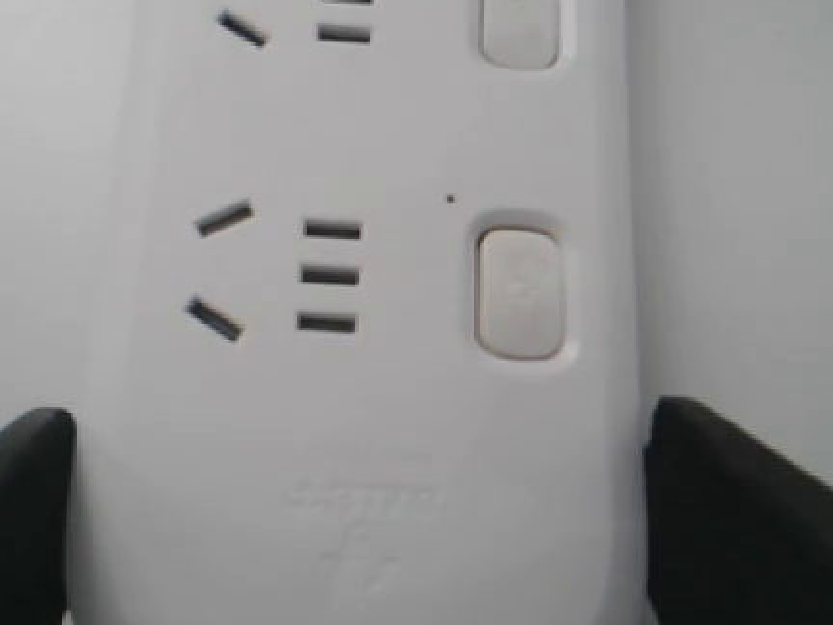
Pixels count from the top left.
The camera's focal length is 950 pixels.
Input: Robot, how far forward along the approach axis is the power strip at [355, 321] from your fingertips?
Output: 0.006 m
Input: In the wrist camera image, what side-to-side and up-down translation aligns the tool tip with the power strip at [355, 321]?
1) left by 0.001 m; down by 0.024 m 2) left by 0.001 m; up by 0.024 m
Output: 2
